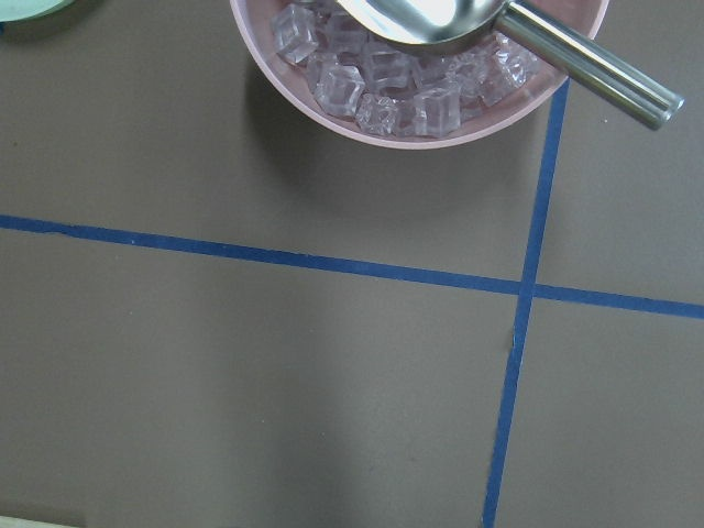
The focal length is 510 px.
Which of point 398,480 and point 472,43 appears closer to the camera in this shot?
point 472,43

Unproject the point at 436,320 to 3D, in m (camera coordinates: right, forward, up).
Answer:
(0.061, 0.372, -0.043)

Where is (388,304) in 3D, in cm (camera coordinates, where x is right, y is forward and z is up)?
(2.6, 37.2, -3.1)

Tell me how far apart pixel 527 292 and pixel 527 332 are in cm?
3.0

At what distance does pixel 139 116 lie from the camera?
0.363m

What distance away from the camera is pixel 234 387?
14.99 inches

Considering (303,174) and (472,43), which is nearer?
(472,43)

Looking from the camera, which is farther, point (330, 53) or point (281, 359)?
point (281, 359)

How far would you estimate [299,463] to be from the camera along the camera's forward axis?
38.5 cm

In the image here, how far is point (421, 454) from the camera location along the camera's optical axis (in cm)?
38.2

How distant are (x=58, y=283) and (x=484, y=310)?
0.314 metres

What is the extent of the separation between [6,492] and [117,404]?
11.6cm

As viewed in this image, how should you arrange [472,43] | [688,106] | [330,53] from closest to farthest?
[472,43]
[330,53]
[688,106]

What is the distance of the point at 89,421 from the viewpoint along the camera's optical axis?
38.6cm

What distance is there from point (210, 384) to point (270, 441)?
6.2cm

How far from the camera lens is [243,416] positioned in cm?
38.3

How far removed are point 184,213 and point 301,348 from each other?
0.427 ft

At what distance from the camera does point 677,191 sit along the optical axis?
36.0cm

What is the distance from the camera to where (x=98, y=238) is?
0.372m

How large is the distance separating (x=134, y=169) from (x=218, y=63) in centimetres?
9.7

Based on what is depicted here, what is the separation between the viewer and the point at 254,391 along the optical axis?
38.0 centimetres

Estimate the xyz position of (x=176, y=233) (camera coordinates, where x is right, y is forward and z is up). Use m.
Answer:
(-0.129, 0.371, 0.021)

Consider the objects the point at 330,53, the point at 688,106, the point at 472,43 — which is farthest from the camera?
the point at 688,106
